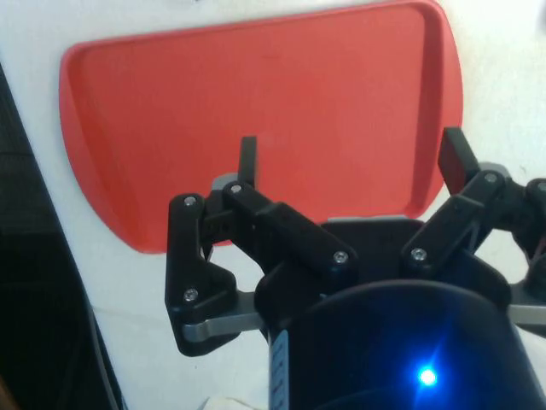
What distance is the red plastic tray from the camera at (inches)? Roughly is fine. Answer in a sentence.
The camera is 21 inches from the red plastic tray.
